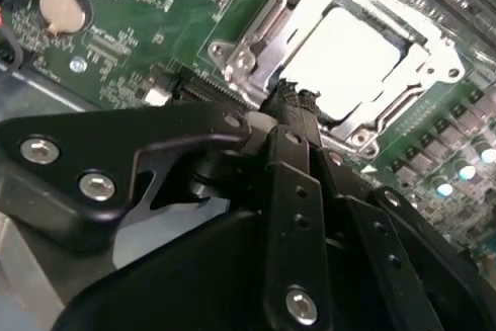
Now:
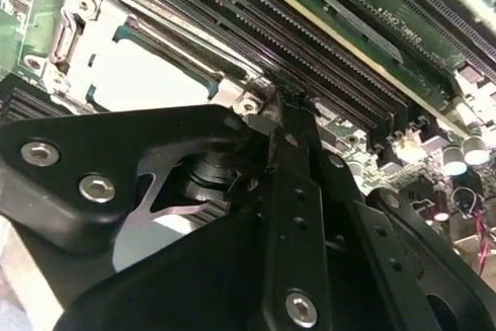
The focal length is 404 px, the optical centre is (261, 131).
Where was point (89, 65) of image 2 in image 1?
[287, 42]
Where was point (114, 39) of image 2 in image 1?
[324, 13]
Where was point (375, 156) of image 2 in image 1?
out of view
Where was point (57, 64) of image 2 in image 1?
[252, 45]
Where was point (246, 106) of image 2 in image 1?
[428, 71]
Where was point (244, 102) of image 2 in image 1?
[427, 67]
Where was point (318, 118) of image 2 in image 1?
[484, 81]
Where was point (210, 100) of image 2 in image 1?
[397, 67]
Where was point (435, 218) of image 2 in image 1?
out of view
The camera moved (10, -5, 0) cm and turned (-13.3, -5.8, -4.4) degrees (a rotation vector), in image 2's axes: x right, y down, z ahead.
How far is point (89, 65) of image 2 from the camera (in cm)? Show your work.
Match in image 1: (287, 42)
Lens distortion: small
Without the rotation = (287, 42) rotated by (13.3, 5.8, 4.4) degrees = (344, -61)
Shift in x = 344 - 89 = 255 px
Pixels from centre = 344 - 261 = 83 px
Depth = (focal length * move right - pixels from centre * move ahead) / shift = (404 * 10 - 83 * 0) / 255 = (4040 - 0) / 255 = 4040 / 255 = 15.8 cm
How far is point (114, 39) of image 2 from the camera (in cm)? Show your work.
Match in image 1: (324, 13)
Lens distortion: small
Without the rotation = (324, 13) rotated by (13.3, 5.8, 4.4) degrees = (390, -95)
Shift in x = 390 - 114 = 276 px
Pixels from centre = 390 - 261 = 129 px
Depth = (focal length * move right - pixels from centre * move ahead) / shift = (404 * 10 - 129 * 0) / 276 = (4040 - 0) / 276 = 4040 / 276 = 14.6 cm
